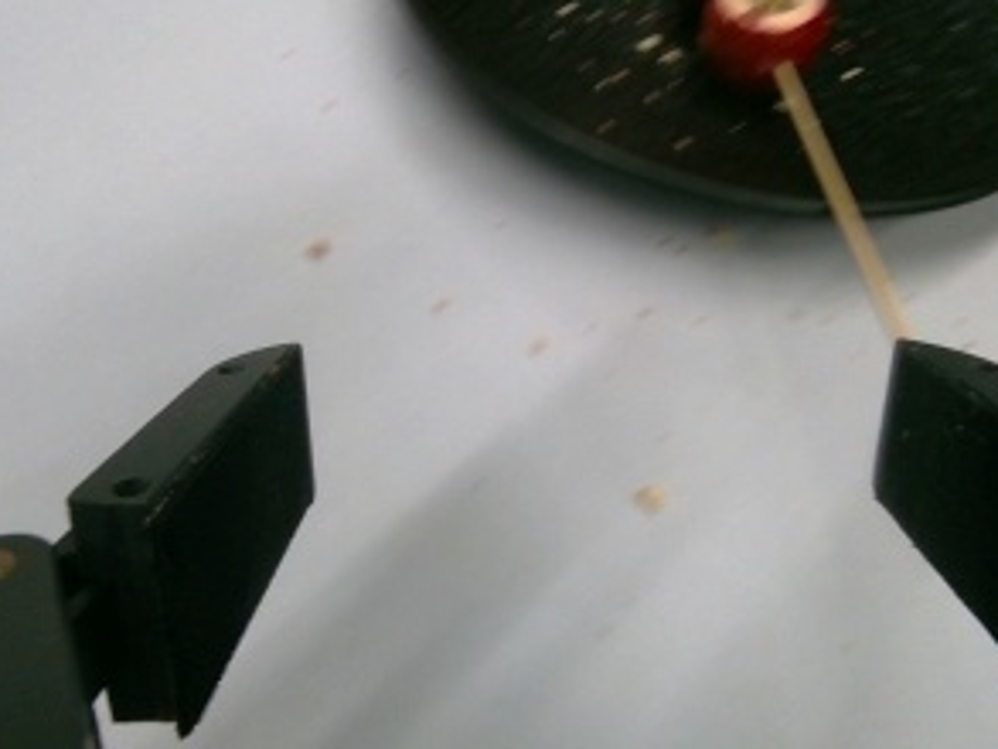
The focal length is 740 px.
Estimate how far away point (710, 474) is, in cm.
15.3
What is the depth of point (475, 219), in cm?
18.1
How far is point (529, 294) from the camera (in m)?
0.17
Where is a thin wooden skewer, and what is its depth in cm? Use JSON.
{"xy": [788, 76], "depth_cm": 19.4}
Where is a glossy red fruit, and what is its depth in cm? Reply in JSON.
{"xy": [768, 8], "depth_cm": 19.3}
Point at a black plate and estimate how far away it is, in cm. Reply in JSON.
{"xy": [952, 76], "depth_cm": 20.7}
